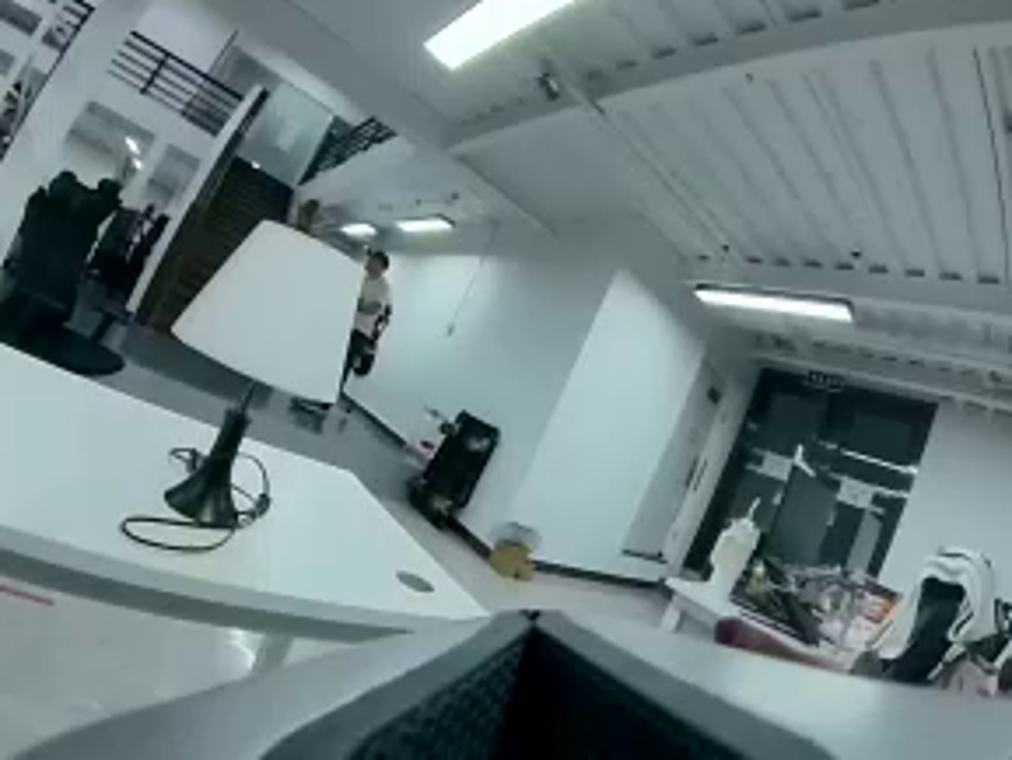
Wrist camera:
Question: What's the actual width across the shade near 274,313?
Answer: 16.7 cm

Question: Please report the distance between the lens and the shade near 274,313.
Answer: Looks like 55.8 cm.

